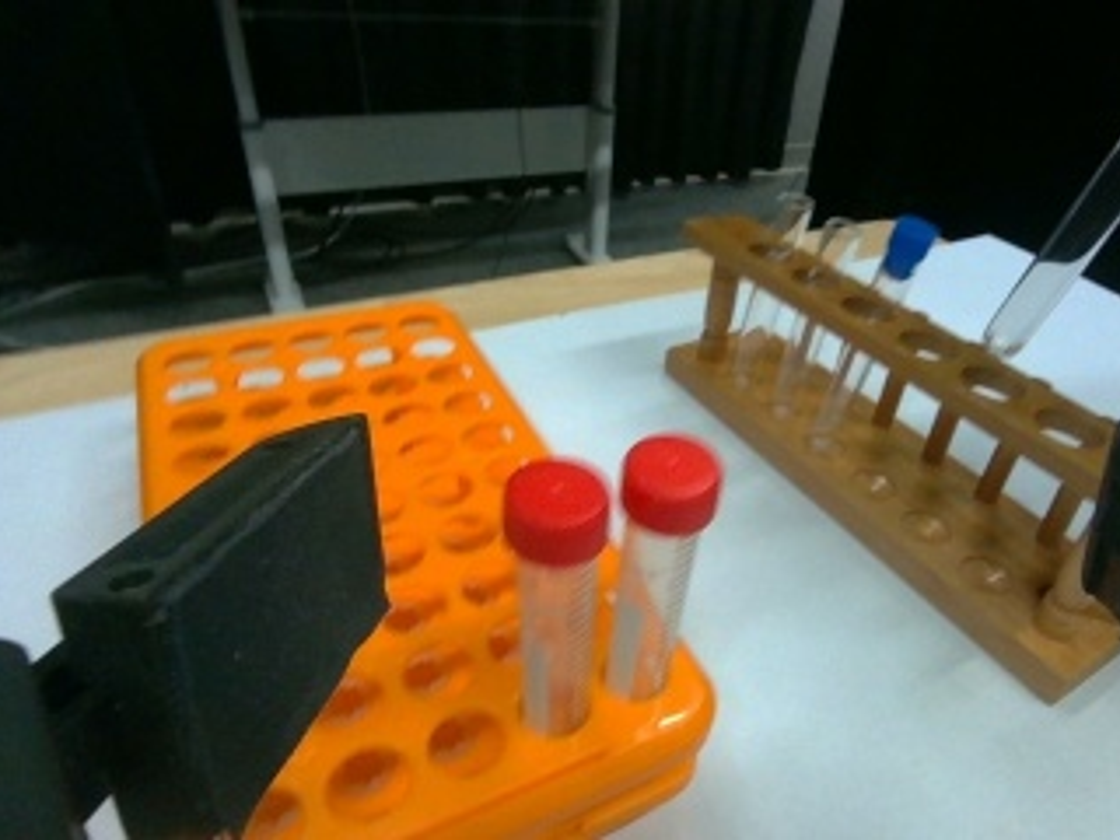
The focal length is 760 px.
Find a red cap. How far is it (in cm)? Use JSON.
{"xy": [673, 474], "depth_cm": 15.4}
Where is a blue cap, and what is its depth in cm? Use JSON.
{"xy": [915, 236], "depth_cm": 28.0}
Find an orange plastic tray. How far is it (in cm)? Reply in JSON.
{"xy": [421, 761], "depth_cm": 17.2}
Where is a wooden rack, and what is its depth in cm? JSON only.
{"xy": [988, 554], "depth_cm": 29.7}
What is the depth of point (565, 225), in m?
2.201
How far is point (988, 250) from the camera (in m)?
0.615
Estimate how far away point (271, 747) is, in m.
0.070
